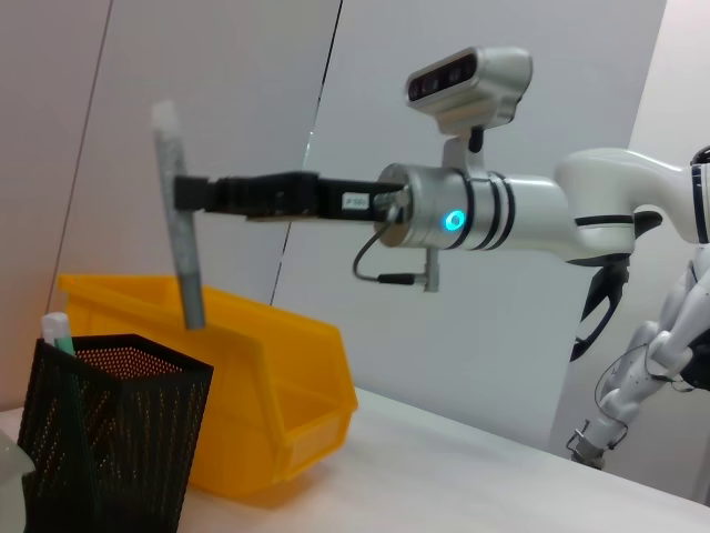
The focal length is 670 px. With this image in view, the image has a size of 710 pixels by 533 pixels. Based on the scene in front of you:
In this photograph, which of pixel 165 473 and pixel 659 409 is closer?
pixel 165 473

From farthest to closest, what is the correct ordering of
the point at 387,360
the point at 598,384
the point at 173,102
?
the point at 598,384
the point at 387,360
the point at 173,102

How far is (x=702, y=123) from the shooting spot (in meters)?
2.324

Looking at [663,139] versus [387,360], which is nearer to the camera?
[387,360]

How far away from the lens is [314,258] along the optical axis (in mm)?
935

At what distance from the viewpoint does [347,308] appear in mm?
920

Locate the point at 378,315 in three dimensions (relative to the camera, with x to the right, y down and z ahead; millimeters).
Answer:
(42, 62, 907)

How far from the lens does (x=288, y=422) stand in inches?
22.79

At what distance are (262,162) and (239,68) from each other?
0.433 ft

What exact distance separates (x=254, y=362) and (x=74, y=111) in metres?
0.256

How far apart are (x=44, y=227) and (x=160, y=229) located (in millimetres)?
146

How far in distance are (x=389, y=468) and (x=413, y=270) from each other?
32.9 cm

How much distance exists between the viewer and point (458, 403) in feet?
2.877

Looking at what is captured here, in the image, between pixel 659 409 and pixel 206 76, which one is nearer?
pixel 206 76

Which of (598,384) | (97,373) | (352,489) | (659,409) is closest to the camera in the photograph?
(97,373)

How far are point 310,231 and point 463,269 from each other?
8.55 inches

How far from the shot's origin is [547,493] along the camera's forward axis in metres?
0.658

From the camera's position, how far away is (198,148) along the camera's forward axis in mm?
705

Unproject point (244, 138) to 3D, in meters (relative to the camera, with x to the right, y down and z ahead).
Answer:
(-0.120, -0.152, 0.784)

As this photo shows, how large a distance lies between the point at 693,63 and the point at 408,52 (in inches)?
73.20

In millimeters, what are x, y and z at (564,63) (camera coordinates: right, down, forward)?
(268, -255, 845)

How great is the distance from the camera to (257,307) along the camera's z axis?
0.603 meters

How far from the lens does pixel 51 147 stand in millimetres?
529
